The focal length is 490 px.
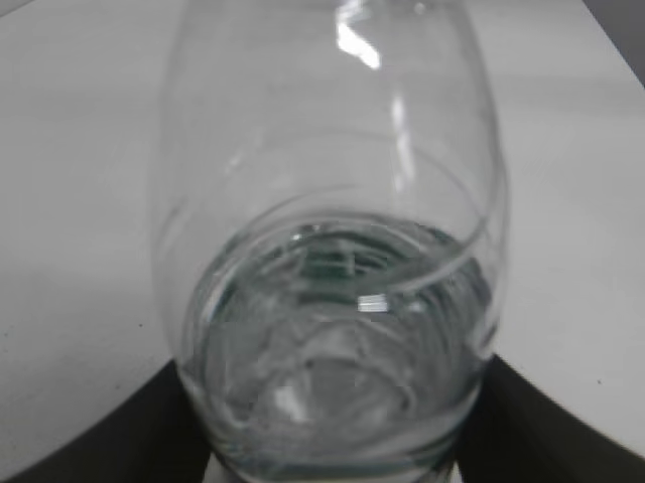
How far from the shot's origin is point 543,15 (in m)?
0.464

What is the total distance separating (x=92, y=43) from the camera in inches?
17.30

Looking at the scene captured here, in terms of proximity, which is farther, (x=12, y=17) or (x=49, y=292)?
(x=12, y=17)

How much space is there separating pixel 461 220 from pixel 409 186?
36 mm

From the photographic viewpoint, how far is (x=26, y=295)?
218mm

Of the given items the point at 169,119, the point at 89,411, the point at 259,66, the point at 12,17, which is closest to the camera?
the point at 89,411

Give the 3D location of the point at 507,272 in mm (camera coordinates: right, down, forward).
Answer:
(82, 21, 220)

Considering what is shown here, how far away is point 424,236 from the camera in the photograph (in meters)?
0.238

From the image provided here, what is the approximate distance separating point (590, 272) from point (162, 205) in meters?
0.208

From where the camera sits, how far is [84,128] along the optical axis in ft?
1.076

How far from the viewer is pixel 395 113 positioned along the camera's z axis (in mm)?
330

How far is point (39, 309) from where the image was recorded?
212 millimetres

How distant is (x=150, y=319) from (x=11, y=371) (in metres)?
0.052

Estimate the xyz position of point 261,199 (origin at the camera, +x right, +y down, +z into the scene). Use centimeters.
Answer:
(-3.3, -1.4, 26.4)

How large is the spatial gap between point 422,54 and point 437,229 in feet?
0.675

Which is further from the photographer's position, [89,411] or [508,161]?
[508,161]

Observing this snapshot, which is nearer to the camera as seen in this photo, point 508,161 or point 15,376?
point 15,376

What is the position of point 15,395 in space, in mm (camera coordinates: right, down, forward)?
(-111, 62, 181)

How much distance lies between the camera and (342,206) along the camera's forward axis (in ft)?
0.843

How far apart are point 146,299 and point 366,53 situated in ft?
0.897

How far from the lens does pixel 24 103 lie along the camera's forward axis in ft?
1.176

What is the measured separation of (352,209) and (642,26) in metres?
0.448

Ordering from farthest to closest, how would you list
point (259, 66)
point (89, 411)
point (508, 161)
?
point (259, 66) → point (508, 161) → point (89, 411)
